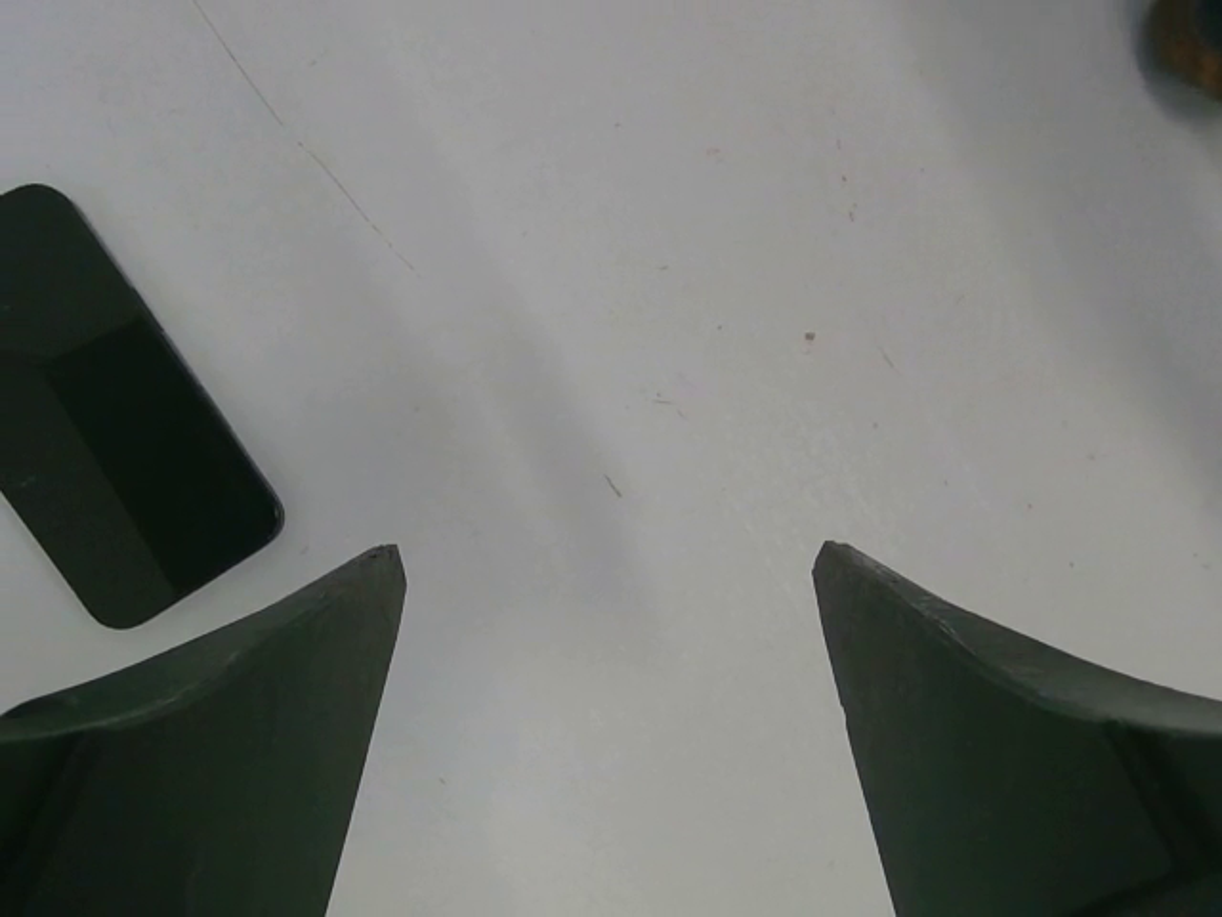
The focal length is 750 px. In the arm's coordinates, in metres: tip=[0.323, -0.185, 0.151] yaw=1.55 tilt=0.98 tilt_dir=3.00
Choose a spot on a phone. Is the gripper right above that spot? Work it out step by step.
Phone: at (128, 476)
Where the gripper would land: (550, 541)
Gap right in the picture ≈ -0.147 m
Gap up in the picture ≈ 0.023 m
Picture right, in the arm's axes = (cos(yaw), sin(yaw)) = (cos(1.55), sin(1.55)) = (0.021, 1.000)
Picture up, in the arm's axes = (-sin(yaw), cos(yaw)) = (-1.000, 0.021)
Move = gap right * picture right + gap up * picture up = -0.147 * (0.021, 1.000) + 0.023 * (-1.000, 0.021) = (-0.026, -0.147) m
Goal = tip + move = (0.323, -0.185) + (-0.026, -0.147) = (0.297, -0.332) m
Distance to move = sqrt((-0.026)^2 + (-0.147)^2) = 0.149 m
Lined up (within 0.02 m)? 0.149 >= 0.02, so no
